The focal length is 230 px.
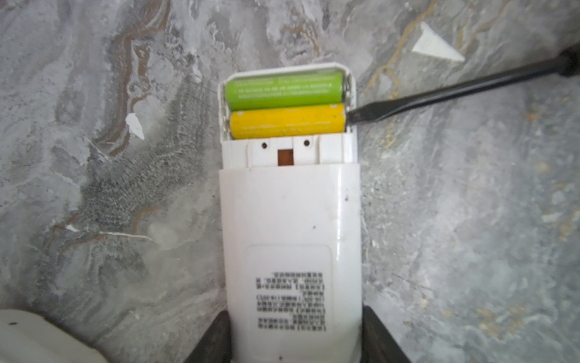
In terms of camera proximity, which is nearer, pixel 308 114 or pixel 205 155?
pixel 308 114

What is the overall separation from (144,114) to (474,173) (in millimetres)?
143

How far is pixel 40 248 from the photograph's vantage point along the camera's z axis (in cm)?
12.2

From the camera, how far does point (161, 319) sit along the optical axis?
4.35 inches

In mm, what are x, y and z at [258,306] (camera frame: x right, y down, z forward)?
(-12, 44, 82)

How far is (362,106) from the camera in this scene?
8.7 centimetres

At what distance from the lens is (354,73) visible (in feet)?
0.300

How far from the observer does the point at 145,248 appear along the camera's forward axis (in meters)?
0.111

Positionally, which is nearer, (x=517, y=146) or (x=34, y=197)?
(x=517, y=146)

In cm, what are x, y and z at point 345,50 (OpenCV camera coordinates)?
(2.2, -4.9, 9.2)

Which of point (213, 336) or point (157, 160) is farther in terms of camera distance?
point (157, 160)

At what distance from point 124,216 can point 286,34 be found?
0.109m

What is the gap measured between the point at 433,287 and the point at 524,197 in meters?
0.046

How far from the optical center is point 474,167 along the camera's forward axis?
3.35 inches

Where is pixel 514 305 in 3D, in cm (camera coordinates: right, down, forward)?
(8.7, 4.5, 8.4)

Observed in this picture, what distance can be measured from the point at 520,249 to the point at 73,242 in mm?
204

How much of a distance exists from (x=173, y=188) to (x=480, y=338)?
0.144 m

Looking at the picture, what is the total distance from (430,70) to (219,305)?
0.129m

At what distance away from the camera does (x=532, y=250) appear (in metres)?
0.082

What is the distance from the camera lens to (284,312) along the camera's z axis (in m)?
0.081

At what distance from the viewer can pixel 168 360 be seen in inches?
4.35
